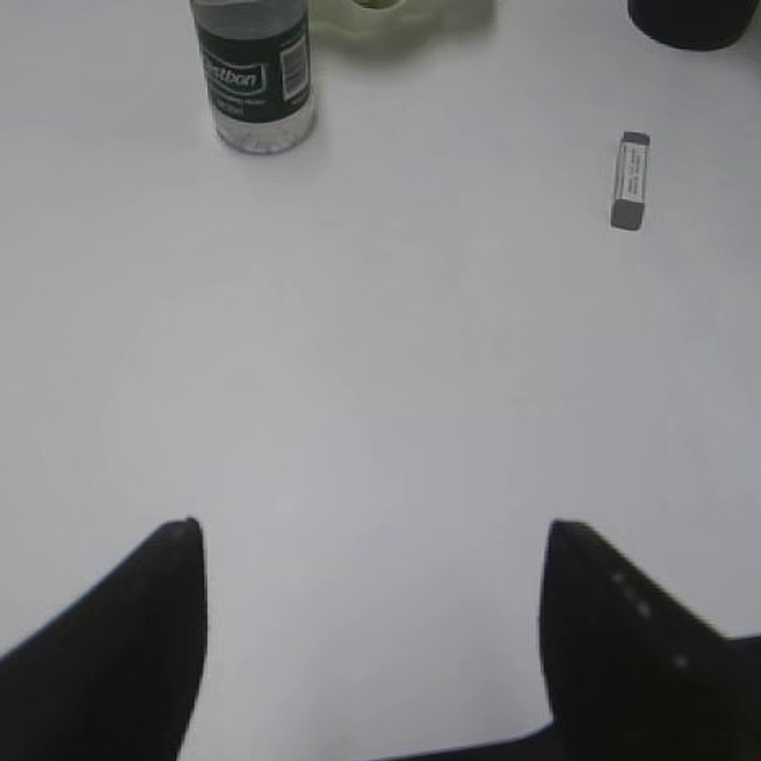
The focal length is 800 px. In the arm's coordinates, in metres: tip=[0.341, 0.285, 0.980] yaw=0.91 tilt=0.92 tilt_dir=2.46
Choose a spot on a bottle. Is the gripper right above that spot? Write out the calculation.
Bottle: pixel (253, 44)
Where the gripper would land: (346, 755)
Error right in the picture: about -0.052 m
Error up in the picture: about 0.310 m
Picture right, in the arm's axes = (cos(yaw), sin(yaw)) = (cos(0.91), sin(0.91)) = (0.614, 0.790)
Picture up, in the arm's axes = (-sin(yaw), cos(yaw)) = (-0.790, 0.614)
Move = error right * picture right + error up * picture up = -0.052 * (0.614, 0.790) + 0.310 * (-0.790, 0.614) = (-0.277, 0.149) m
Goal = tip + move = (0.341, 0.285) + (-0.277, 0.149) = (0.064, 0.434) m
Length of the move = sqrt((-0.277)^2 + 0.149^2) = 0.315 m
Lined up (within 0.02 m)? 0.315 >= 0.02, so no
